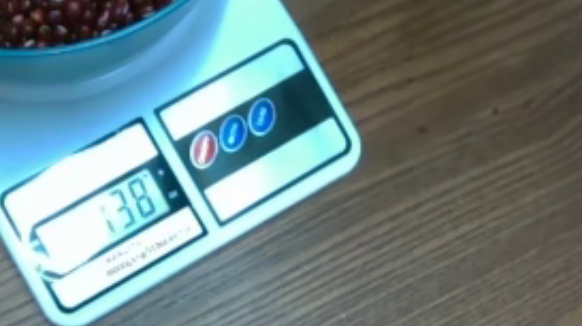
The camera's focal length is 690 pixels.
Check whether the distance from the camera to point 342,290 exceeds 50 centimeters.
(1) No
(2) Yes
1
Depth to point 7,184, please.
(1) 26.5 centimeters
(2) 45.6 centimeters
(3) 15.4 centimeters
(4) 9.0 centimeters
1
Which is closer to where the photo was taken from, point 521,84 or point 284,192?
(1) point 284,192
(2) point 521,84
1
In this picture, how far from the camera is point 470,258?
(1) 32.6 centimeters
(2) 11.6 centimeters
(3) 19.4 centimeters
1
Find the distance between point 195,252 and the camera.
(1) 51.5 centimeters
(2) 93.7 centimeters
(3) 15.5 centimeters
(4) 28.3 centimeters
4
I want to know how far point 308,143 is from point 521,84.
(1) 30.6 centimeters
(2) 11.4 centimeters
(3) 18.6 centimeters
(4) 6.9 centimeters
2
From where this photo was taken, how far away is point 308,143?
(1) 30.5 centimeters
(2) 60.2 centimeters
1
